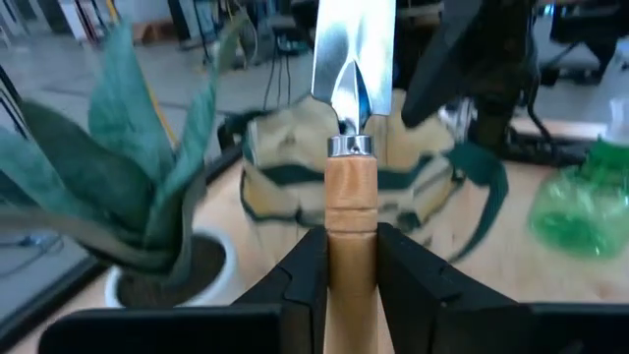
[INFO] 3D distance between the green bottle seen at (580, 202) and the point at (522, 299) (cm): 11.6
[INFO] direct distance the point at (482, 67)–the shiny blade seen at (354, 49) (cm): 9.9
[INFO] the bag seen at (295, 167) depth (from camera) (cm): 22.2
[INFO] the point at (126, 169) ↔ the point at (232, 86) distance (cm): 375.2
